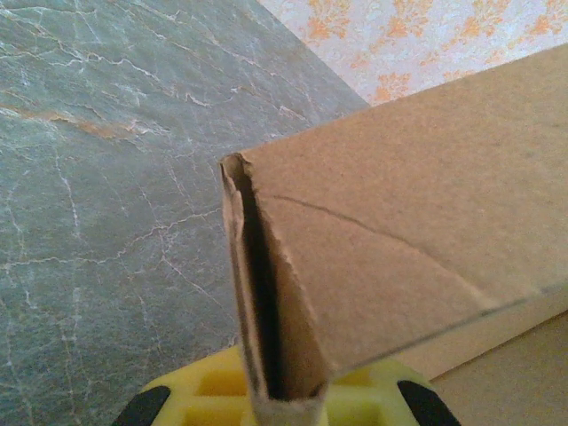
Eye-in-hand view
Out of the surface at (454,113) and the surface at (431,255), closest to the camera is the surface at (431,255).
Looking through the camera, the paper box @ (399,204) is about 67 mm away.
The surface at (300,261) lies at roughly 62 mm from the camera.
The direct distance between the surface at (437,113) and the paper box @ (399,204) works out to 31 mm.
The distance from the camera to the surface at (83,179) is 120 mm.
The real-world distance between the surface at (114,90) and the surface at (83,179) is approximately 51 mm.
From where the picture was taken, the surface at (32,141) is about 113 mm away.
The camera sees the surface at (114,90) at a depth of 150 mm.
